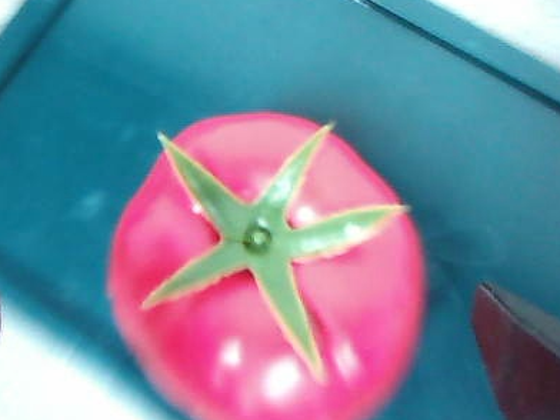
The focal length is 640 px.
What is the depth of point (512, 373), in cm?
10.7
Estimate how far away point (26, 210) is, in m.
0.211
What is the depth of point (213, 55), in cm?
22.1
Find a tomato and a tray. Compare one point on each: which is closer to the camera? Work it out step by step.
Tomato: pixel (267, 277), depth ≈ 13.4 cm
Tray: pixel (540, 187), depth ≈ 20.3 cm
Depths: 13.4 < 20.3
Closer: tomato
